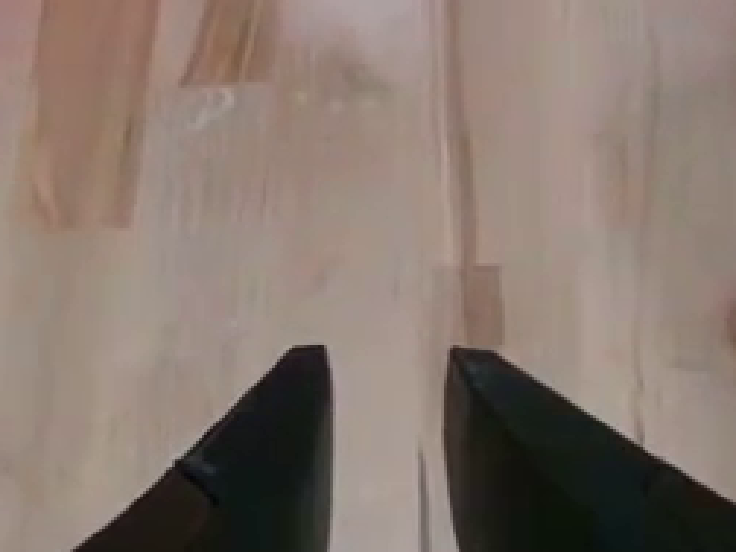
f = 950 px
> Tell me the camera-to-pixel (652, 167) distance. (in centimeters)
From the lens, pixel (652, 167) is about 27.1cm away.
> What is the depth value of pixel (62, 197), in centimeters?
Seen from the camera, pixel (62, 197) lies at a depth of 29.6cm.
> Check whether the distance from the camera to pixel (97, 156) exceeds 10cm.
yes
